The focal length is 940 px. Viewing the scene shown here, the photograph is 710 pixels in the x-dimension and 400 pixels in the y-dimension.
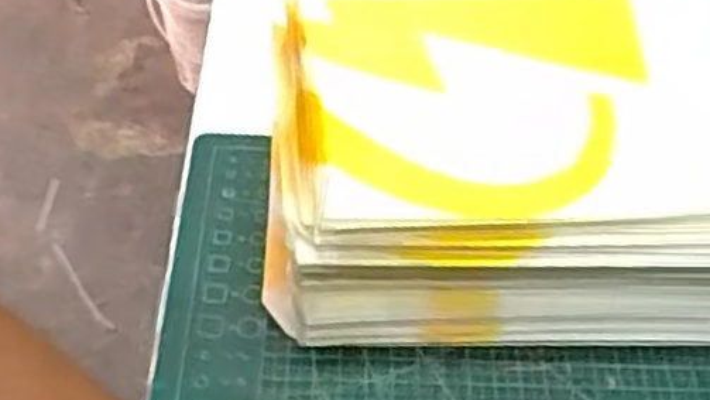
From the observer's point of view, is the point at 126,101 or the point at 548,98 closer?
the point at 548,98

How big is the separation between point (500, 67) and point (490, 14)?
0.02 m

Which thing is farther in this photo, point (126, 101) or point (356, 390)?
point (126, 101)

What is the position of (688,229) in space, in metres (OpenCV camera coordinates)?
(0.119, 0.011, 0.331)

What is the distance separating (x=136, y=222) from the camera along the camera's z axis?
51.01 inches

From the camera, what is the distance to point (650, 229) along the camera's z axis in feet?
1.08

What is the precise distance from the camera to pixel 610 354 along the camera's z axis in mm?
378

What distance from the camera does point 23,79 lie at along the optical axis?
5.267 ft

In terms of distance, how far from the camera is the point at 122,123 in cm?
146.3

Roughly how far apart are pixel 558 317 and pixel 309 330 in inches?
3.86

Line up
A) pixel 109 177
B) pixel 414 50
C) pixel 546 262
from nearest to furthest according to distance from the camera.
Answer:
1. pixel 546 262
2. pixel 414 50
3. pixel 109 177

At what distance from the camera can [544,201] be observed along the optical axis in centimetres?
32.8

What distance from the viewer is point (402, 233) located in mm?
322

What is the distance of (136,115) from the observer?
147.5cm

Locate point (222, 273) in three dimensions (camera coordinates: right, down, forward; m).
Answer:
(-0.056, 0.031, 0.402)

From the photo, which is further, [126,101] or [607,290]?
[126,101]

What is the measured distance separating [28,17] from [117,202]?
0.52 metres

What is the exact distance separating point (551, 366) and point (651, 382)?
0.132 ft

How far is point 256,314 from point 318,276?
4.4cm

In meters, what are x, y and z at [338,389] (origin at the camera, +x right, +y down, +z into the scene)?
(-0.007, 0.073, 0.363)

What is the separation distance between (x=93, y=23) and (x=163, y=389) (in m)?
1.35

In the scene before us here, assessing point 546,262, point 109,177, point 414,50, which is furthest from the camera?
point 109,177

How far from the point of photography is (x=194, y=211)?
427 mm
